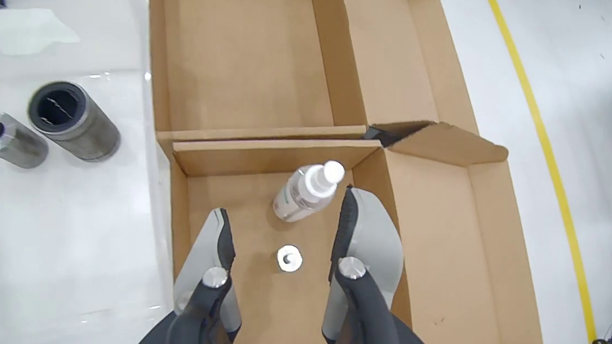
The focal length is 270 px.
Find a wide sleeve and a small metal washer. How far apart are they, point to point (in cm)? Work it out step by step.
Wide sleeve: pixel (73, 119), depth ≈ 21.5 cm
Small metal washer: pixel (291, 259), depth ≈ 29.8 cm
Difference across the image ≈ 22.5 cm
Depth difference = 29.8 − 21.5 = 8.3 cm
Distance = √(difference across the image² + depth difference²) = √(22.5² + 8.3²) = 24.0 cm
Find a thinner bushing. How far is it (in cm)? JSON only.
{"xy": [8, 140], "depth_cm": 21.8}
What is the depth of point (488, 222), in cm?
38.5
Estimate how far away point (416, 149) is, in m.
0.30
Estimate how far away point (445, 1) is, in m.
1.37
